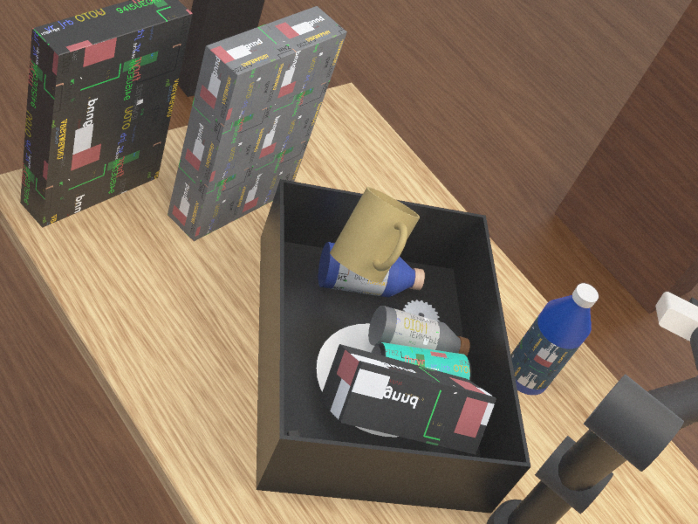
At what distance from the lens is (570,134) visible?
3.342m

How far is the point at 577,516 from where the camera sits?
1.284 m

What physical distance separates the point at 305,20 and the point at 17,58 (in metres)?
1.788

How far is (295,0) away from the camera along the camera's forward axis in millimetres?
3383

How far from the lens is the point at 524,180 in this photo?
10.234 ft

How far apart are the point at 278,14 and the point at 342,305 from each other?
2115 mm

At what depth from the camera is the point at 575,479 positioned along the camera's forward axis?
1047mm

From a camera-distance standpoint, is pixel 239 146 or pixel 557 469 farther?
pixel 239 146

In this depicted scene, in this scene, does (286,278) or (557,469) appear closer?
(557,469)

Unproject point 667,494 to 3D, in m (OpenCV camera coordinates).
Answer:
(0.429, 0.314, 1.349)

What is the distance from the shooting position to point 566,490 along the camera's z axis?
109.0 centimetres

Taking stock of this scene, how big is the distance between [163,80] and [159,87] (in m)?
0.011

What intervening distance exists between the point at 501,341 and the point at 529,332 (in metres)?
0.074

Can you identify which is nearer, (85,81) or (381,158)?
(85,81)

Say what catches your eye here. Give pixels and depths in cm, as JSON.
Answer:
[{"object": "bottle", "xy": [414, 332], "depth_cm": 129.5}]

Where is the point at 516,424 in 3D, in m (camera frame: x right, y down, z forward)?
(0.202, 0.197, 1.208)

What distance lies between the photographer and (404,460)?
1139mm

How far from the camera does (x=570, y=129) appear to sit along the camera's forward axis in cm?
336.2
